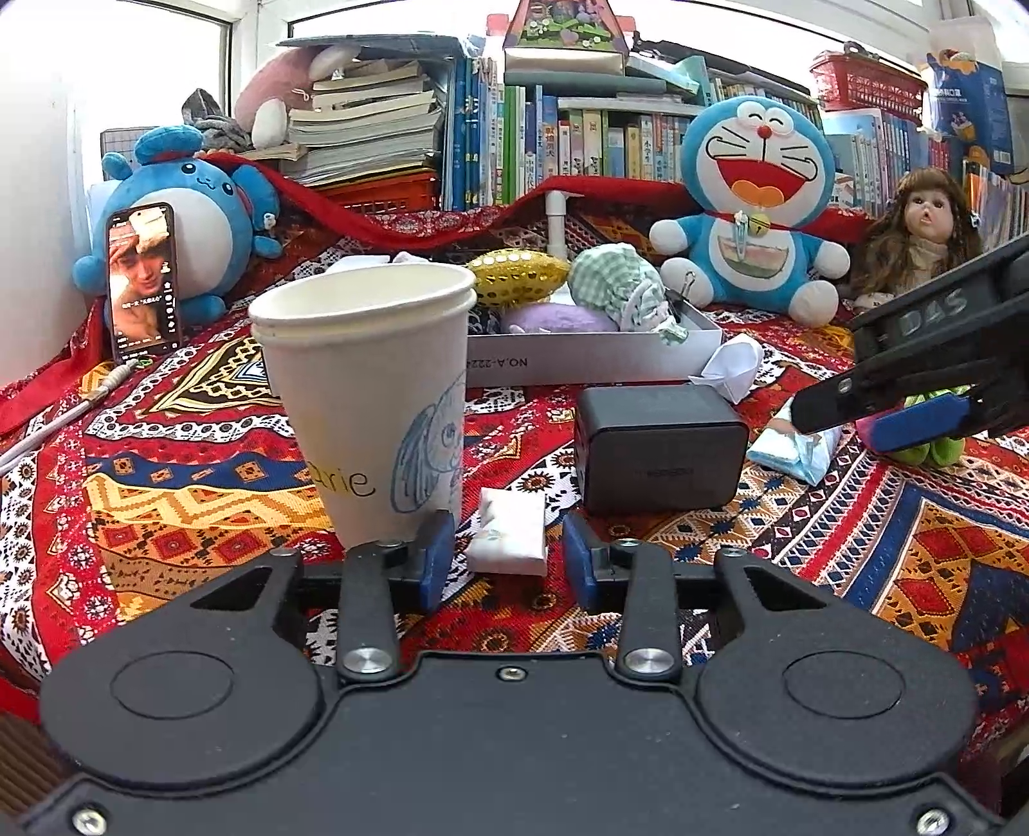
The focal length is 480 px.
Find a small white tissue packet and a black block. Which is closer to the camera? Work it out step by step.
Small white tissue packet: at (507, 540), depth ≈ 14.7 cm
Black block: at (655, 450), depth ≈ 17.4 cm
Depths: 14.7 < 17.4
Closer to the camera: small white tissue packet
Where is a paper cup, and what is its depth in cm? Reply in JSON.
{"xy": [366, 399], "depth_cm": 13.3}
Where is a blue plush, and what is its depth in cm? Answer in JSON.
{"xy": [187, 218], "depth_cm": 39.8}
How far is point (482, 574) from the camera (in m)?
0.154
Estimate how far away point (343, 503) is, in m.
0.154
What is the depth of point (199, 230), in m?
0.413
